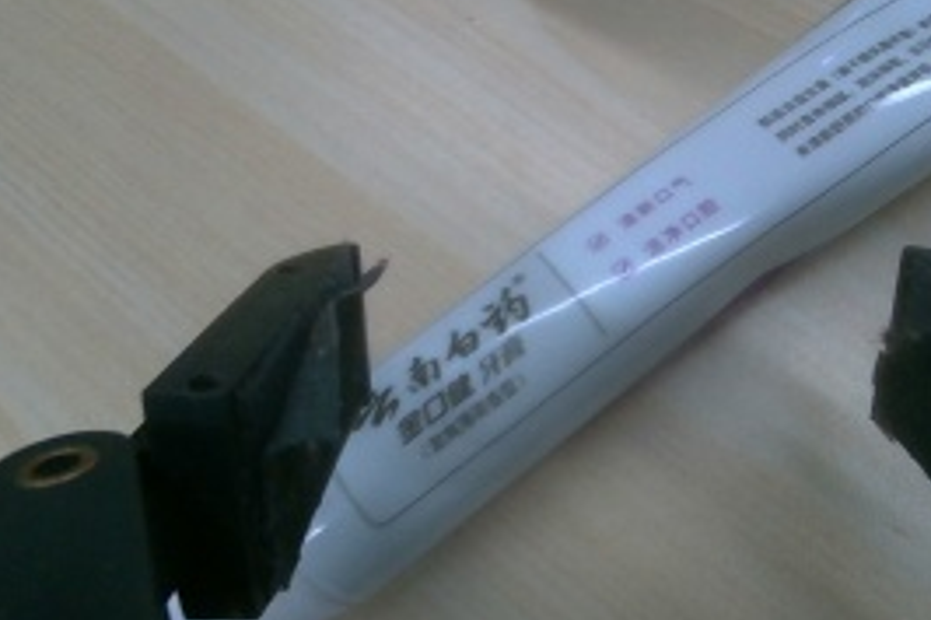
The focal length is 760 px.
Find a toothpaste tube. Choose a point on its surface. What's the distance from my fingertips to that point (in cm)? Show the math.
Where the fingertips would meet: pixel (615, 282), depth ~ 11.2 cm
Toothpaste tube: pixel (726, 222), depth ~ 12.1 cm
Forward = object depth - fingertip depth = 12.1 - 11.2 = 0.9 cm
Right of the fingertips ~ 1.8 cm
Down from the fingertips ~ -0.9 cm
Straight-line distance = sqrt(forward**2 + right**2 + down**2) = sqrt(0.9**2 + 1.8**2 + (-0.9)**2) = 2.2 cm
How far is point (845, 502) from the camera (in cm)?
13.0
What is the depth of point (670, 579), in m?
0.129
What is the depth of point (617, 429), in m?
0.139
